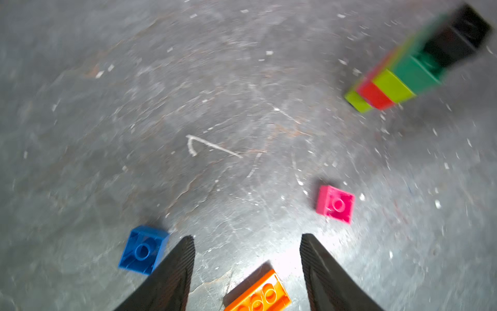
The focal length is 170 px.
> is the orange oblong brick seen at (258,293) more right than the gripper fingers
yes
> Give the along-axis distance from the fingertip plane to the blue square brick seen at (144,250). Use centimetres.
about 5 cm
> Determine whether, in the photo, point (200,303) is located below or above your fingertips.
below
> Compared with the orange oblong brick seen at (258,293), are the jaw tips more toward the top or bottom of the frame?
top
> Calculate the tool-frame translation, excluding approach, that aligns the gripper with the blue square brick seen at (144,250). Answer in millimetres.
left by 100 mm, down by 70 mm
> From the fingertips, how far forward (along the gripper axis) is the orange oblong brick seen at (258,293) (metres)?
about 0.04 m
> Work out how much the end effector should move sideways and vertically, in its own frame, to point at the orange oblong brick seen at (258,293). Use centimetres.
right by 1 cm, down by 12 cm
